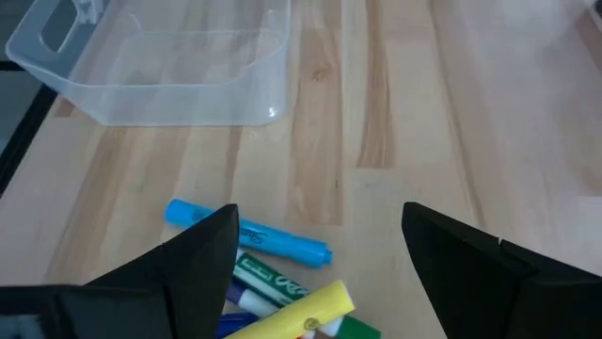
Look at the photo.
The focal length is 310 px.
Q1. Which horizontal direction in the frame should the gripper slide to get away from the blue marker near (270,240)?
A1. right

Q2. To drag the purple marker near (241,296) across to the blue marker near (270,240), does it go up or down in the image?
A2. up

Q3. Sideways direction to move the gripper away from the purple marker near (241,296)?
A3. right

